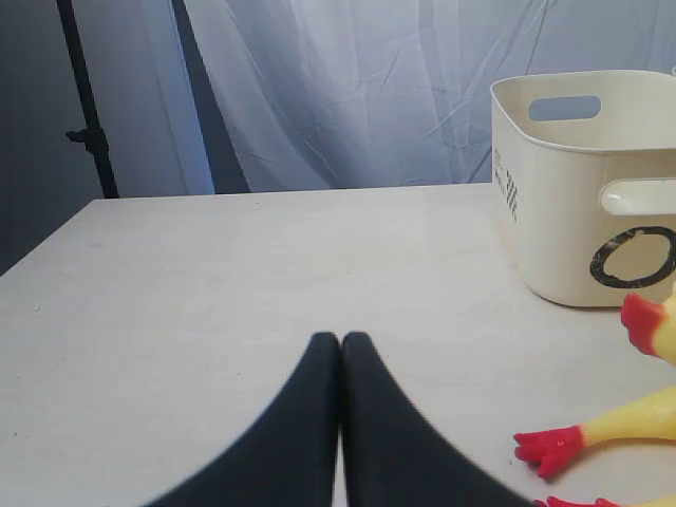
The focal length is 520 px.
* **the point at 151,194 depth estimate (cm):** 115.5
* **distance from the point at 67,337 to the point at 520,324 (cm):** 39.3
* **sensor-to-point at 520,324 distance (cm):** 42.7
